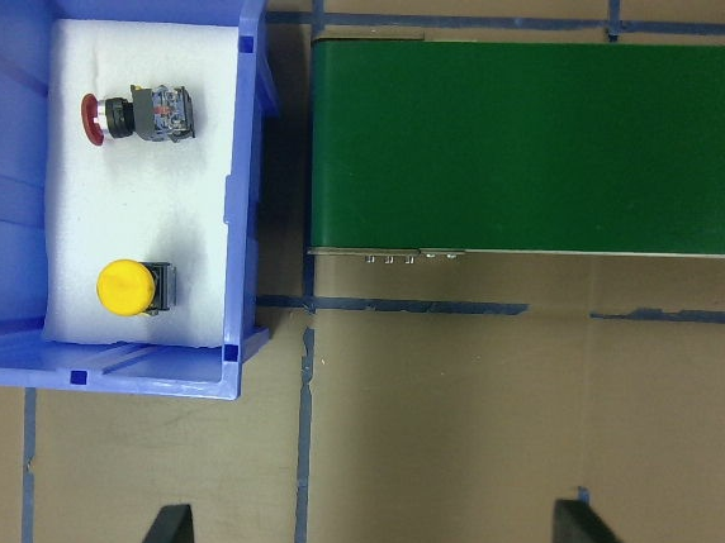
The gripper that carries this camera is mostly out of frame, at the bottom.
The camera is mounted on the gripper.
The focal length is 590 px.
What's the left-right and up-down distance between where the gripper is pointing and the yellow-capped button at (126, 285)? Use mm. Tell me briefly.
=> Roughly 145 mm to the left and 45 mm up.
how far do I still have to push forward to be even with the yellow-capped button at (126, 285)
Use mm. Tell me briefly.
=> 235 mm along the approach axis.
